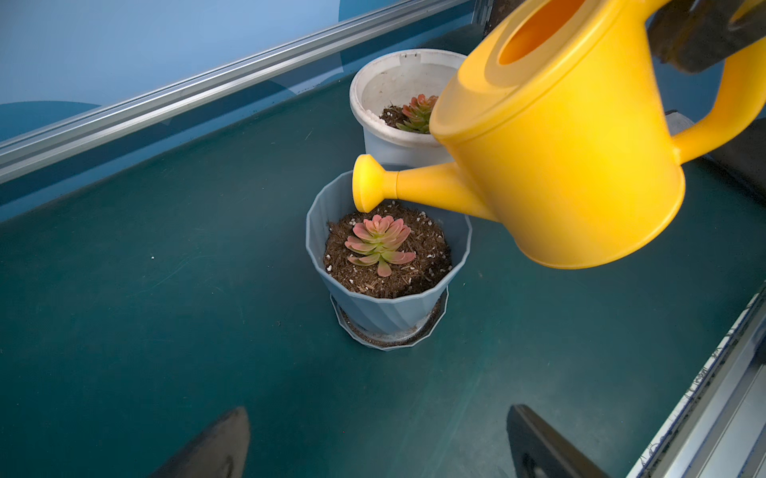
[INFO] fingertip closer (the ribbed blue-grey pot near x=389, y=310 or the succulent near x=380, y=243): The ribbed blue-grey pot
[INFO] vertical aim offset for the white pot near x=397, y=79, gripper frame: Up by 12 centimetres
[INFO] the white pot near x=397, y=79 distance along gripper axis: 33 centimetres
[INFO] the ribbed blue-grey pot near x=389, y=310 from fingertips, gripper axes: Right by 1 centimetre, then down by 4 centimetres, then forward by 10 centimetres
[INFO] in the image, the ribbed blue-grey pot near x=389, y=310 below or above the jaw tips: Above
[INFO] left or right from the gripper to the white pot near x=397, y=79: Right
